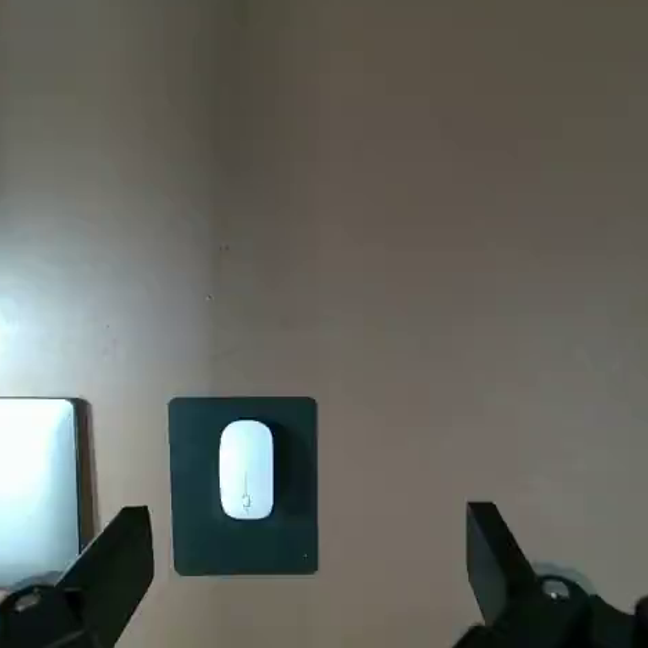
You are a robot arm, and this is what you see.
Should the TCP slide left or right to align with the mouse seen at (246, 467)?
For the mouse seen at (246, 467), it's left.
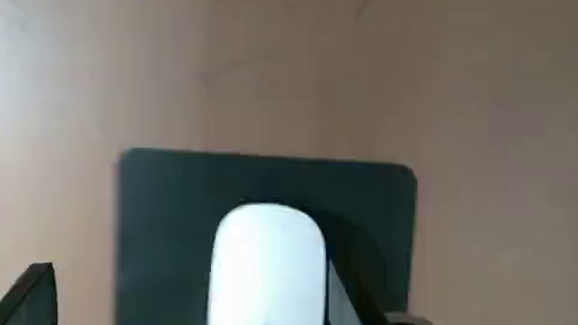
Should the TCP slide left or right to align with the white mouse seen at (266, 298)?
For the white mouse seen at (266, 298), it's right.
